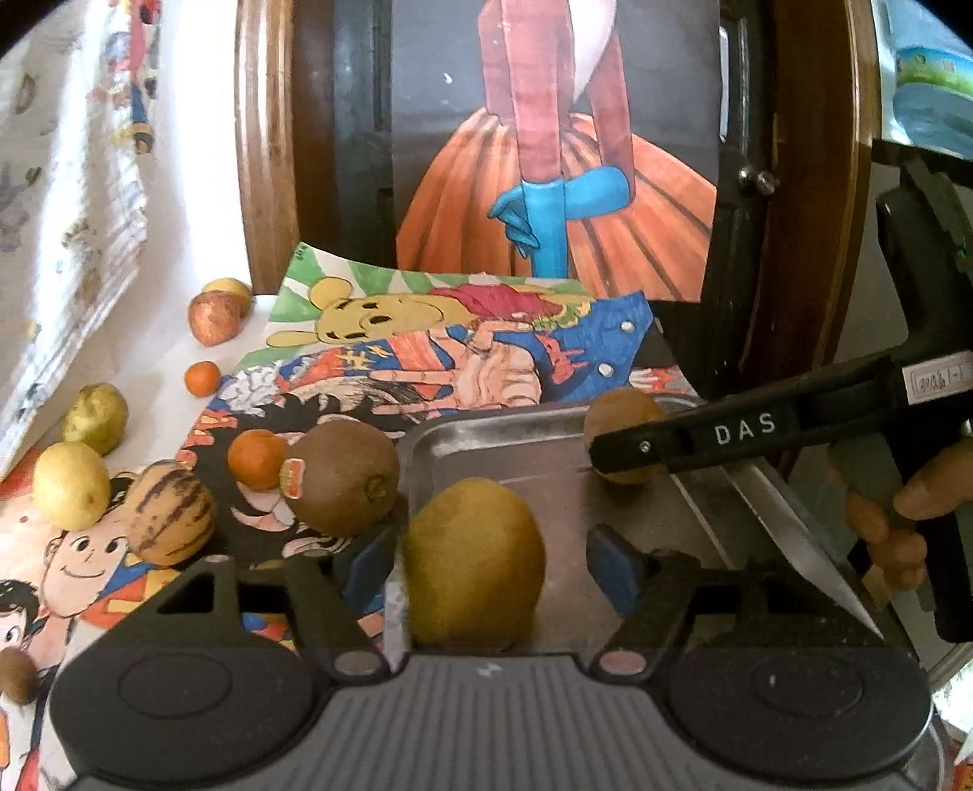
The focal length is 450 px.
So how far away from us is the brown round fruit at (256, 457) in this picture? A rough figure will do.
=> 223 mm, roughly.
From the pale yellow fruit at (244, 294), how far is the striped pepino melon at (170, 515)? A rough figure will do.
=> About 398 mm apart.
